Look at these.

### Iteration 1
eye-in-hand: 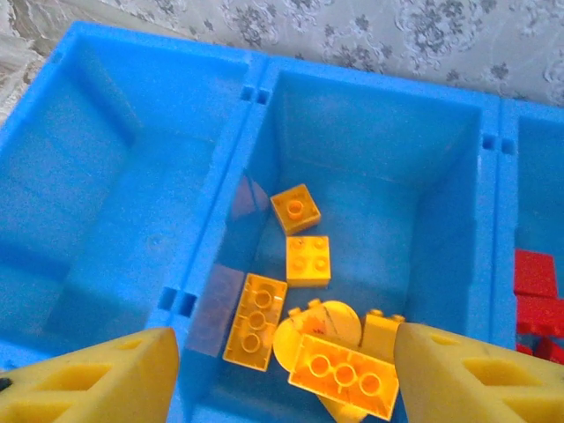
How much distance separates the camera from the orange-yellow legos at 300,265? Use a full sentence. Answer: From the viewpoint of this photo, the orange-yellow legos at 300,265 is 25.0 cm away.
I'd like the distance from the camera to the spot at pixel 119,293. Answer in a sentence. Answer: The distance from the camera to the spot at pixel 119,293 comes out to 28.5 cm.

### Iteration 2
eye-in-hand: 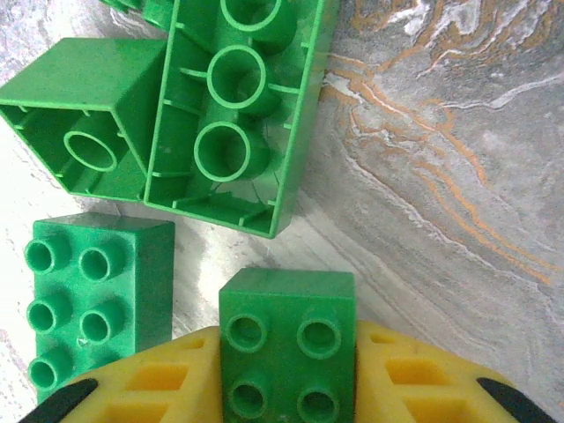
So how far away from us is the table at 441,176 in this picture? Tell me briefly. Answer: The depth at the table at 441,176 is 8.6 cm.

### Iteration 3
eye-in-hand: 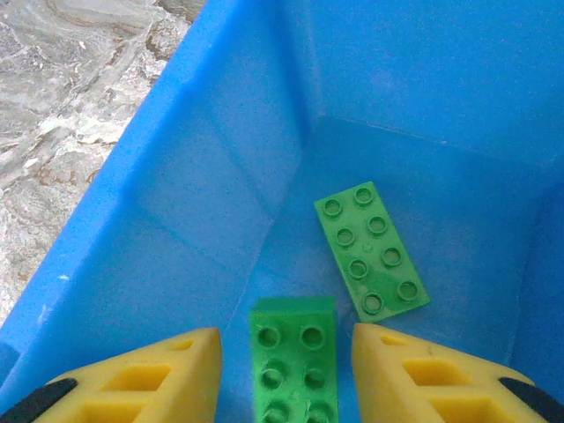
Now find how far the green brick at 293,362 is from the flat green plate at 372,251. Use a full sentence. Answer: The straight-line distance between the flat green plate at 372,251 and the green brick at 293,362 is 7.1 cm.
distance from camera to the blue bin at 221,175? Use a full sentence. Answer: The camera is separated from the blue bin at 221,175 by 13.0 cm.
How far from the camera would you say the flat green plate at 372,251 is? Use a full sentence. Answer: The flat green plate at 372,251 lies at roughly 15.8 cm from the camera.

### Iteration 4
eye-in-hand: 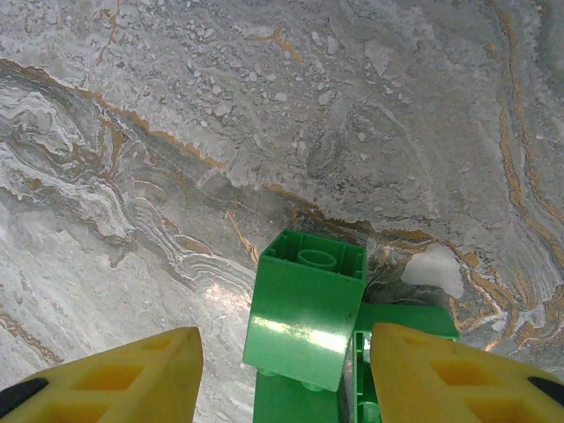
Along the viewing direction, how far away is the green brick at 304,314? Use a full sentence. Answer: From the viewpoint of this photo, the green brick at 304,314 is 10.2 cm away.
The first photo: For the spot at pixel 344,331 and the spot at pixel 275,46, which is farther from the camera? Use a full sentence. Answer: Ranking the spot at pixel 344,331 and the spot at pixel 275,46 by depth, the farther comes out as the spot at pixel 275,46.
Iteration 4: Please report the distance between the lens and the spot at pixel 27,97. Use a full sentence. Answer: In camera coordinates, the spot at pixel 27,97 has a depth of 14.7 cm.
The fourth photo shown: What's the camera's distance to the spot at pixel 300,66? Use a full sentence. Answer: In camera coordinates, the spot at pixel 300,66 has a depth of 11.8 cm.
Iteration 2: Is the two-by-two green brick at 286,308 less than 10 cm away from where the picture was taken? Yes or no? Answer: yes
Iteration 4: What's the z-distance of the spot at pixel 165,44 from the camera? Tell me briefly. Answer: The depth of the spot at pixel 165,44 is 12.8 cm.
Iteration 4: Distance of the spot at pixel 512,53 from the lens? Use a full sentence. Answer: The distance between the lens and the spot at pixel 512,53 is 10.3 cm.
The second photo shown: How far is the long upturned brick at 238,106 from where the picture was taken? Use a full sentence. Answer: Seen from the camera, the long upturned brick at 238,106 lies at a depth of 7.2 cm.
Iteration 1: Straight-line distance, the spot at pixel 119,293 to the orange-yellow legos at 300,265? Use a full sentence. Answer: From the spot at pixel 119,293 to the orange-yellow legos at 300,265 it is 15.5 cm.
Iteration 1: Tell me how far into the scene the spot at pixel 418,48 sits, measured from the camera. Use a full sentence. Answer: The range from the camera to the spot at pixel 418,48 is 28.3 cm.
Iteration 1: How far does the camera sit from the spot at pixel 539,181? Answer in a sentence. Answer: The distance from the camera to the spot at pixel 539,181 comes out to 25.3 cm.
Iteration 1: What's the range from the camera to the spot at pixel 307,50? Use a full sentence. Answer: From the lens, the spot at pixel 307,50 is about 34.3 cm away.
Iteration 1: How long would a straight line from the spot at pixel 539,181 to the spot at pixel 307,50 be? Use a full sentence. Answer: A string stretched from the spot at pixel 539,181 to the spot at pixel 307,50 would measure 23.5 cm.
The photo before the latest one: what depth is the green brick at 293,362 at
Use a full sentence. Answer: The camera is separated from the green brick at 293,362 by 10.4 cm.
